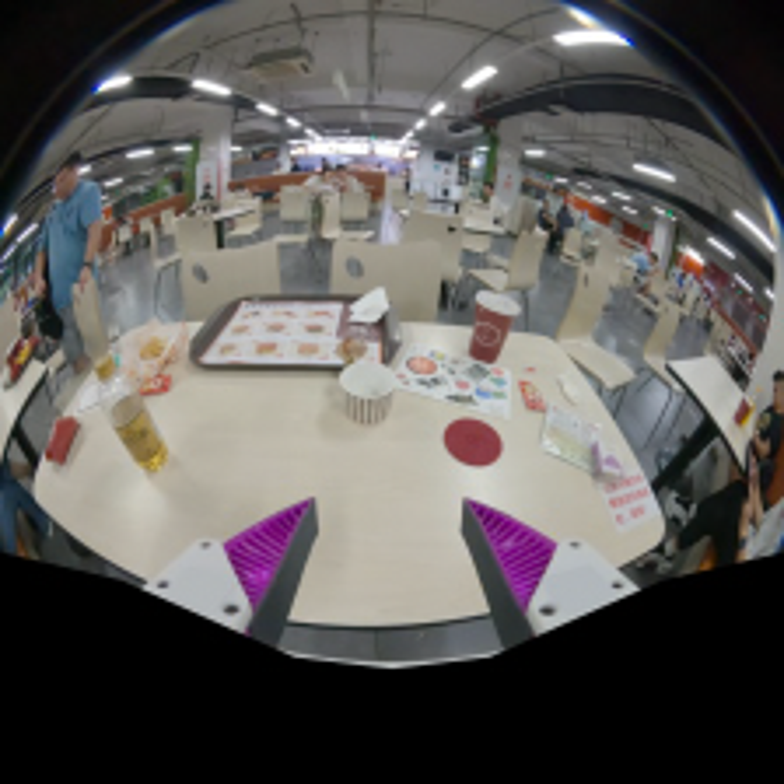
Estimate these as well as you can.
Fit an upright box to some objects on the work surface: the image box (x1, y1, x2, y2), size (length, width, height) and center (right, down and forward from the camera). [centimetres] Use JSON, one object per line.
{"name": "striped paper cup", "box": [340, 360, 396, 424], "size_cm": [7.6, 6.9, 6.2], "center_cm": [-3.5, 0.5, 43.4]}

